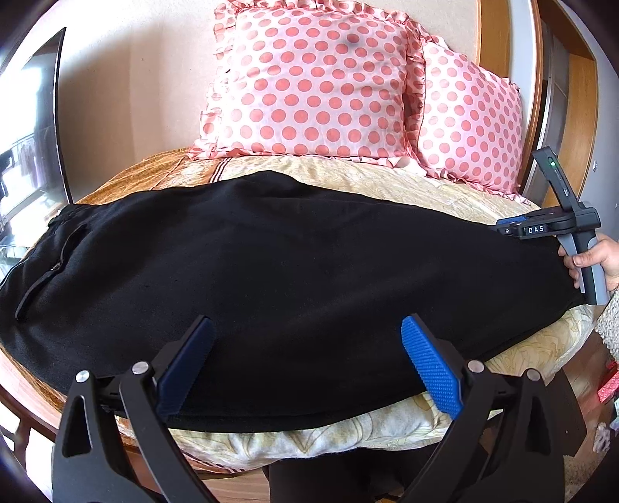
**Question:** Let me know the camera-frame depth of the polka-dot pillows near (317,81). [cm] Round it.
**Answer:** Approximately 39 centimetres

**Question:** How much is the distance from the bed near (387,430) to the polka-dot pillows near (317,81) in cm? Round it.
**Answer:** Approximately 53 centimetres

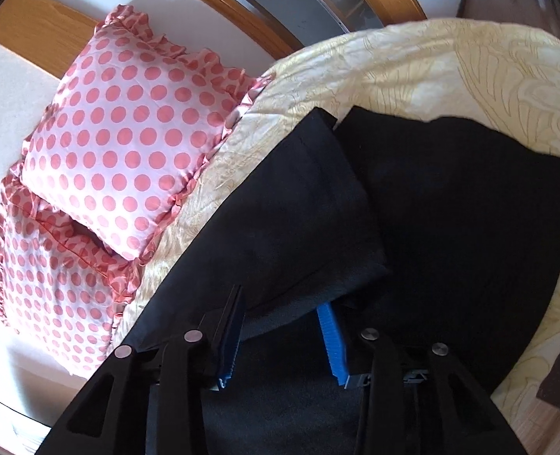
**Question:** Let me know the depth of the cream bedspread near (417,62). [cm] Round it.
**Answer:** Approximately 14 centimetres

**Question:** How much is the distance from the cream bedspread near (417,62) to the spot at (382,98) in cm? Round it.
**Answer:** Approximately 5 centimetres

